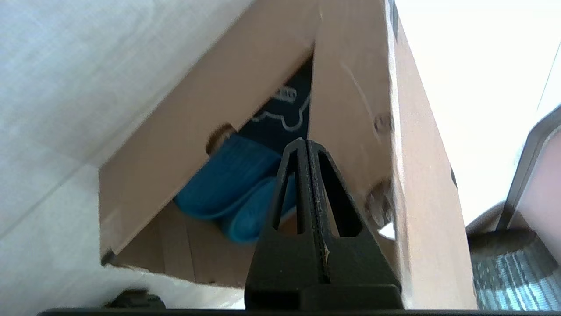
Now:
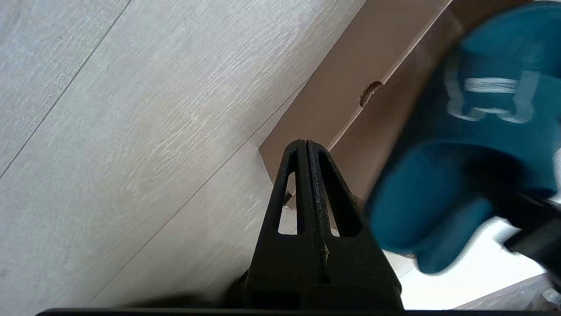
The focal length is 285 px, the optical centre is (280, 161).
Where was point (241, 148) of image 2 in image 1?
[86, 162]
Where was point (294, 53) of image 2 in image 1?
[151, 44]
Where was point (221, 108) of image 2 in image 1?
[42, 112]
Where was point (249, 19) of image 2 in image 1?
out of view
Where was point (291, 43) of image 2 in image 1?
[144, 31]
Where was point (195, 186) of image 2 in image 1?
[19, 210]
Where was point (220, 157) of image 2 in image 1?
[54, 174]
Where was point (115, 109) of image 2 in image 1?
out of view
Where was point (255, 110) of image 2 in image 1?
[101, 115]
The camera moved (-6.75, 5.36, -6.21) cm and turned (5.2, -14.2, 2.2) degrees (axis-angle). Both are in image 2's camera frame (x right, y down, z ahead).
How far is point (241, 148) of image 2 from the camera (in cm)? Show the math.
In image 1: (86, 162)
Lens distortion: small
With the camera's turn undone = (86, 162) rotated by (-5.2, 14.2, -2.2) degrees = (176, 192)
Parallax in x = 176 - 241 = -65 px
Pixels from centre = 176 - 280 = -104 px
Depth = (focal length · move right - pixels from centre · move ahead) / parallax = (285 · (-6.75) - (-104) · (-6.21)) / (-65) = (-1923.75 - 645.84) / (-65) = -2569.59 / (-65) = 39.5 cm
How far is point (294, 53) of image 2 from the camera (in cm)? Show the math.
In image 1: (151, 44)
Lens distortion: small
With the camera's turn undone = (151, 44) rotated by (-5.2, 14.2, -2.2) degrees = (228, 84)
Parallax in x = 228 - 294 = -66 px
Pixels from centre = 228 - 280 = -52 px
Depth = (focal length · move right - pixels from centre · move ahead) / parallax = (285 · (-6.75) - (-52) · (-6.21)) / (-66) = (-1923.75 - 322.92) / (-66) = -2246.67 / (-66) = 34.0 cm
